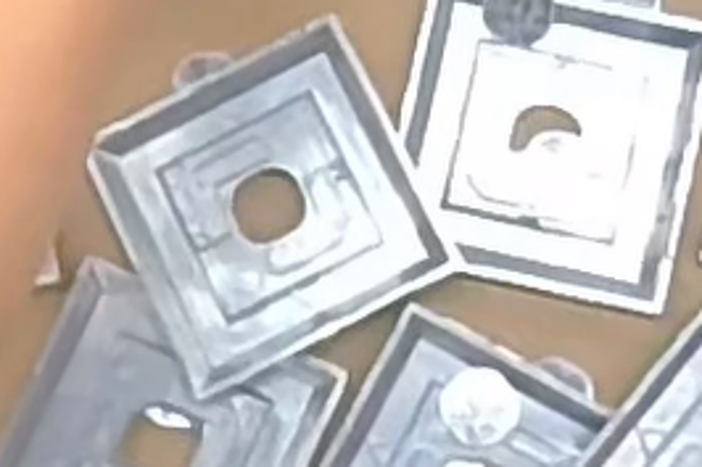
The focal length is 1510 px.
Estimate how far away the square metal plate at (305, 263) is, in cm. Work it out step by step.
Edge pixels: (132, 271), (400, 137)
Real size ≈ 9.3 cm
Size in the image = sqrt((400 - 132)^2 + (271 - 137)^2) = 300 px
Distance = focal length * real size / size in the image = 1510 * 9.3 / 300 = 46.8 cm
